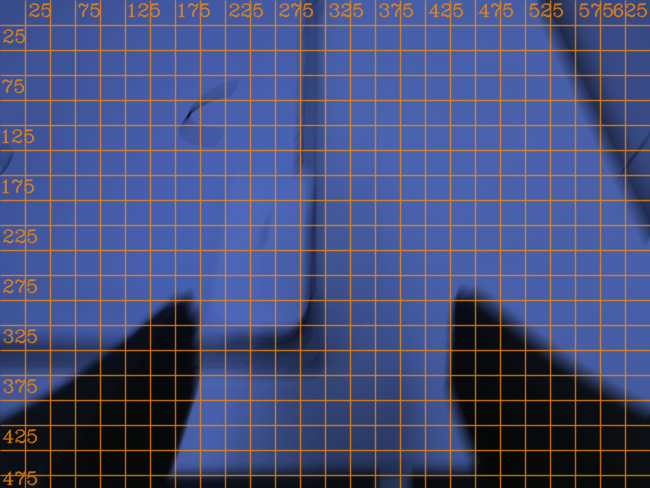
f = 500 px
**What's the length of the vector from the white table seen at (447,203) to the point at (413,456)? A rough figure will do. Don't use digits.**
Two hundred millimetres

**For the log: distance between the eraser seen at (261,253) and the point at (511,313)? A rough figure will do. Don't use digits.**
One hundred eighty-five millimetres

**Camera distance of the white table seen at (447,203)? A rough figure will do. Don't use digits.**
Four hundred eighteen millimetres

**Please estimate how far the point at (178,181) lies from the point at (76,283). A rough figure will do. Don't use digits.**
One hundred ten millimetres

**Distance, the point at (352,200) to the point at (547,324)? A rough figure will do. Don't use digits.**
One hundred seventy-four millimetres

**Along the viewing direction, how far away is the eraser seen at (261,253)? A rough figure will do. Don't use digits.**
Three hundred forty-three millimetres

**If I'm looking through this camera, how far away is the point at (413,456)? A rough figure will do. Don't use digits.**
Three hundred six millimetres

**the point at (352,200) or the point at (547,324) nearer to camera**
The point at (547,324)

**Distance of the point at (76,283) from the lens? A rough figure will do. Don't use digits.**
Three hundred fifty-four millimetres

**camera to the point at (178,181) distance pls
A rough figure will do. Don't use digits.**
Four hundred ten millimetres

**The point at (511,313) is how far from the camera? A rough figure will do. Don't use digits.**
Three hundred sixty-two millimetres

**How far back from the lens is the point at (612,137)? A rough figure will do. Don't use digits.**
Four hundred seventy-four millimetres

